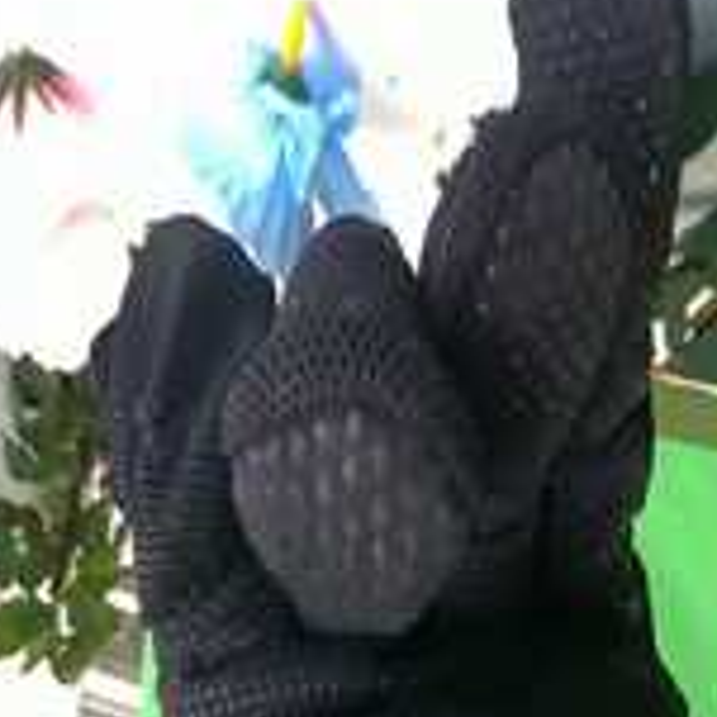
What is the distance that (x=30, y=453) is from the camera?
2.779 meters

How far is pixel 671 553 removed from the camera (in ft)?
3.552

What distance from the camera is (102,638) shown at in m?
2.865

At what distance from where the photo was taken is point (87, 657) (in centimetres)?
285.4

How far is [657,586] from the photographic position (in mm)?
1082

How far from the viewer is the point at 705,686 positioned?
41.21 inches

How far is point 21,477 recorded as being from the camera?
2776 millimetres

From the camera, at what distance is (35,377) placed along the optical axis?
2761 millimetres

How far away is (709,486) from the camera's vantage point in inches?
42.29
